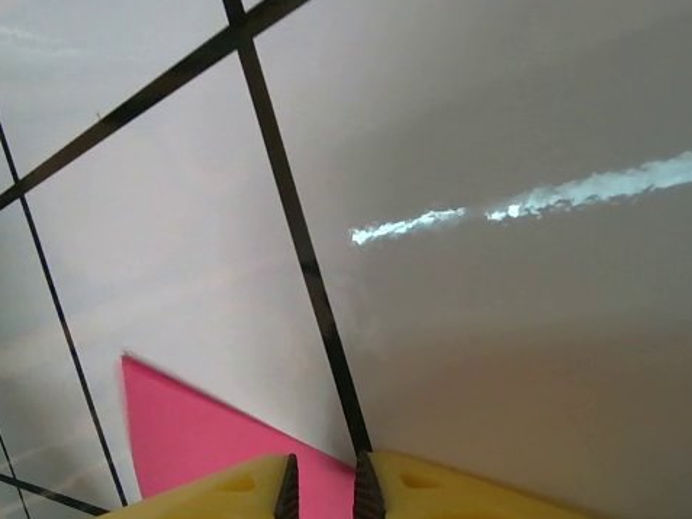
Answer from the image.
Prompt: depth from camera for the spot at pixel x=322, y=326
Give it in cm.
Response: Roughly 9.2 cm.

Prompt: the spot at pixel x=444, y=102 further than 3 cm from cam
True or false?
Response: True.

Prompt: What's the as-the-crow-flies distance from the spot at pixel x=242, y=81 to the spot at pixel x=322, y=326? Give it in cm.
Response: Roughly 4.1 cm.

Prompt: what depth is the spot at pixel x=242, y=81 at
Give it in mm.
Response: Roughly 89 mm.

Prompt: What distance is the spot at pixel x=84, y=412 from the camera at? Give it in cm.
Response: Roughly 16.2 cm.

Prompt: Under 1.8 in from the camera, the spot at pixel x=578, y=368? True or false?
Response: False.

